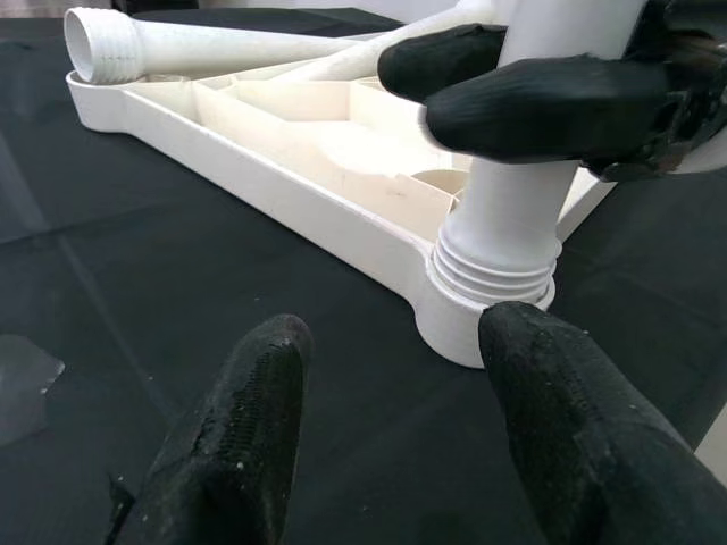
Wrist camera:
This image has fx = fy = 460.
Estimate depth: pixel <298, 362>. Use inches. A rough figure will do. Number only.
3

Estimate depth: pixel <500, 383>. Use inches. A rough figure will do. Number only.
3

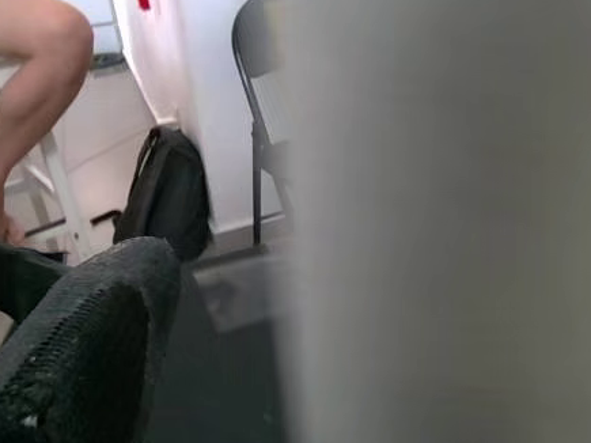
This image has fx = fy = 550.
Estimate depth: pixel <82, 42>. Use inches. A rough figure will do. Number only.
37

Estimate depth: pixel <546, 72>. Use inches. A rough figure will do. Number only.
2

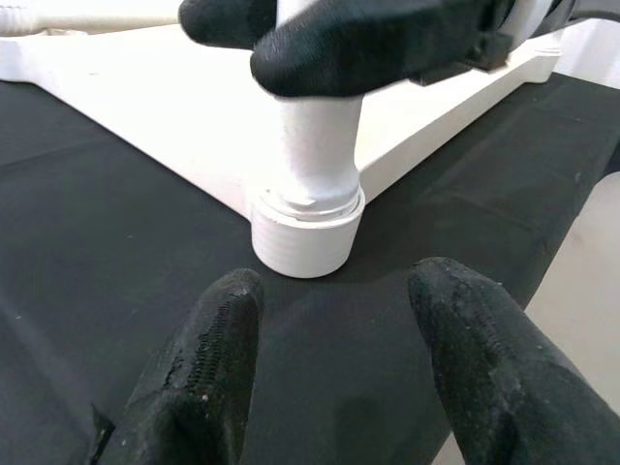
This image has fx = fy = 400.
Estimate depth: pixel <405, 175>. Use inches. A rough figure will do. Number only.
12

Estimate depth: pixel <56, 292>. Use inches. A rough figure will do. Number only.
7

